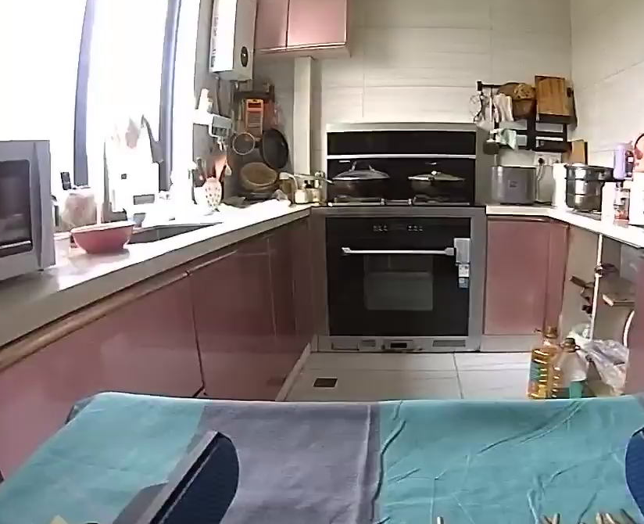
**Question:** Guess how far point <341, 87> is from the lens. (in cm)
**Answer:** 292.0 centimetres.

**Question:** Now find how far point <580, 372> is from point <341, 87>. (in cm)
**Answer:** 218.5 centimetres.

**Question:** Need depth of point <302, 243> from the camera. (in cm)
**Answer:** 247.7 centimetres.

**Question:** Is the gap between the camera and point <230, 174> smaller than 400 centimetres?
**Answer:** Yes.

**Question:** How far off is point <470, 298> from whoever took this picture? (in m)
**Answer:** 2.426 metres.

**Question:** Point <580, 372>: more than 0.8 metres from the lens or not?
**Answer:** Yes.

